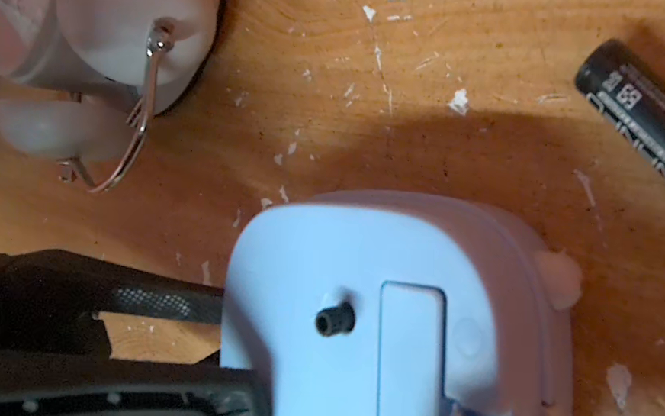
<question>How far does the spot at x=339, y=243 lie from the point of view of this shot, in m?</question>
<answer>From where the picture was taken, the spot at x=339, y=243 is about 0.12 m away.</answer>
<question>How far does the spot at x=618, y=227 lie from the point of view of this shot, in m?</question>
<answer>From where the picture was taken, the spot at x=618, y=227 is about 0.11 m away.</answer>
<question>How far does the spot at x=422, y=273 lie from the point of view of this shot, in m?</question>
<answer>From where the picture was taken, the spot at x=422, y=273 is about 0.11 m away.</answer>
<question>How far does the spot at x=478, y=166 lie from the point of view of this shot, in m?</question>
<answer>From where the picture was taken, the spot at x=478, y=166 is about 0.14 m away.</answer>
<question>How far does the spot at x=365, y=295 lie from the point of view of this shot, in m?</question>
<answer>From where the picture was taken, the spot at x=365, y=295 is about 0.12 m away.</answer>
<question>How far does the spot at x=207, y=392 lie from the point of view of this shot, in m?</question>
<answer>From where the picture was taken, the spot at x=207, y=392 is about 0.13 m away.</answer>
